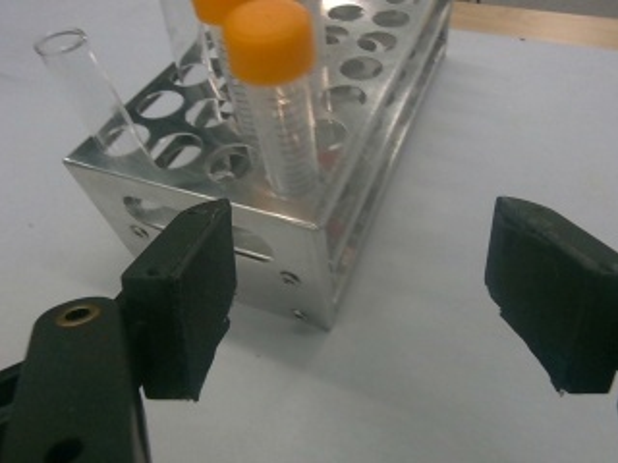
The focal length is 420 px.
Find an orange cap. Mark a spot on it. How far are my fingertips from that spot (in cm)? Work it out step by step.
Where the fingertips would meet: pixel (364, 256), depth ≈ 11.2 cm
Orange cap: pixel (267, 26), depth ≈ 9.3 cm
Ahead = object depth - fingertip depth = 9.3 - 11.2 = -1.9 cm
Right of the fingertips ≈ -2.3 cm
Down from the fingertips ≈ -5.2 cm
Straight-line distance = √(ahead² + right² + down²) = √((-1.9)² + (-2.3)² + (-5.2)²) = 6.0 cm
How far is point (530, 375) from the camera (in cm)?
16.7
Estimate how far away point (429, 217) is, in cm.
22.2
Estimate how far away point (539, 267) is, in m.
0.082
